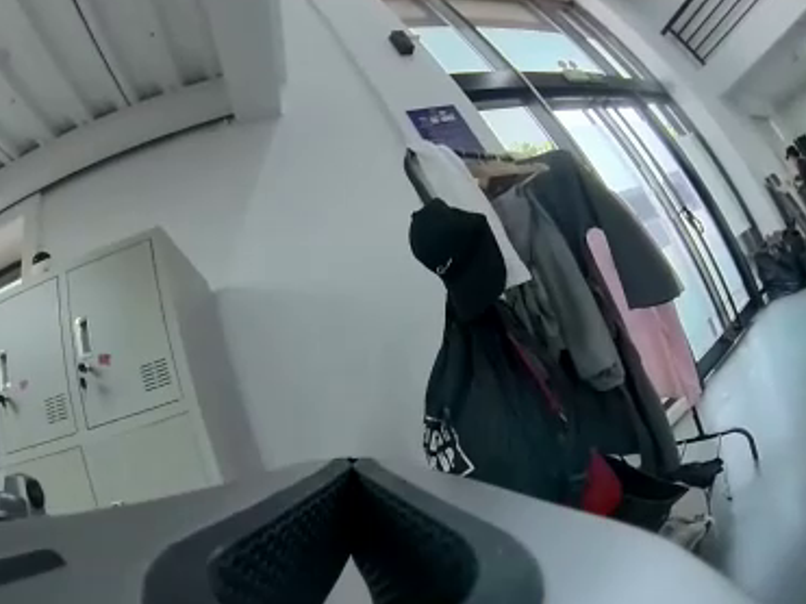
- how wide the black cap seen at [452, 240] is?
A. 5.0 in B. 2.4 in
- A.
